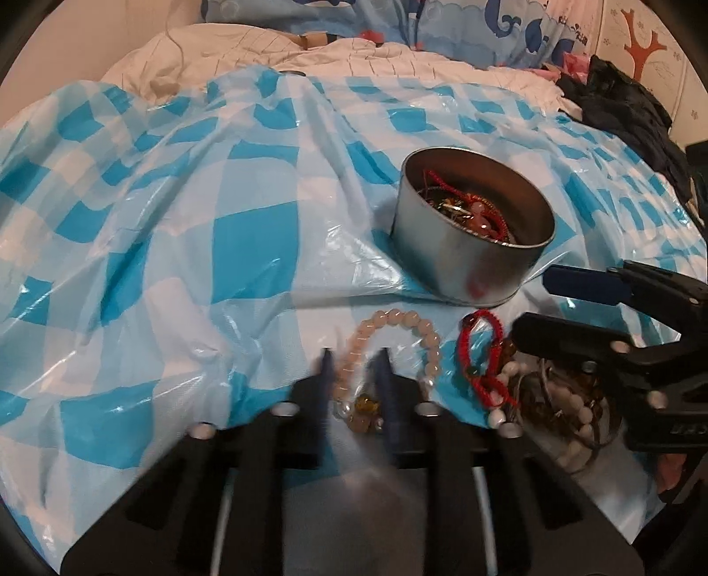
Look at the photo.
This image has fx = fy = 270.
Prompt: What's the depth of the point at <324, 268> in this frame in cm? Round it. Just the number.
Response: 14

Prompt: What's the depth of the point at <163, 153> in this frame in cm? Round it. Just the number.
Response: 20

Prompt: What's the depth of the point at <510, 234> in this frame in cm? Round it. Just the number.
Response: 17

Prompt: What's the depth of the point at <269, 438> in this frame in cm? Round it. Just the number.
Response: 6

Prompt: What's the depth of the point at <540, 247> in this frame in cm? Round it. Just the number.
Response: 11

